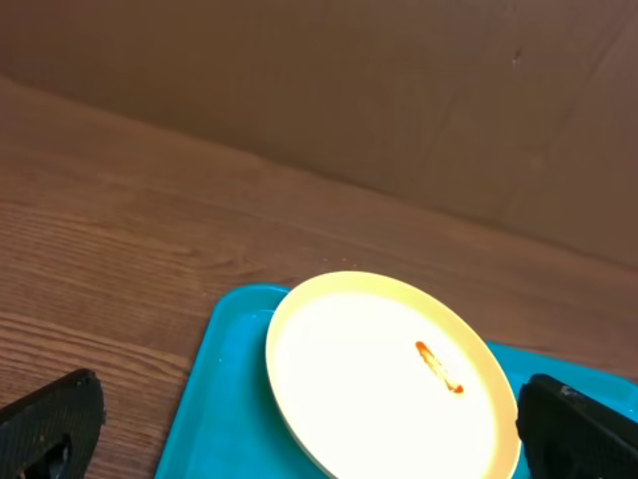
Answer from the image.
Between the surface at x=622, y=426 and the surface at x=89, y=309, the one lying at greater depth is the surface at x=89, y=309.
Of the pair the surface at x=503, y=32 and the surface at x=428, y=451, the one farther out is the surface at x=503, y=32.
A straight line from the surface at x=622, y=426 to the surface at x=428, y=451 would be 9.4 inches long.
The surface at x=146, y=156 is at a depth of 20.0 inches.
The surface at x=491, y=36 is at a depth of 20.3 inches.
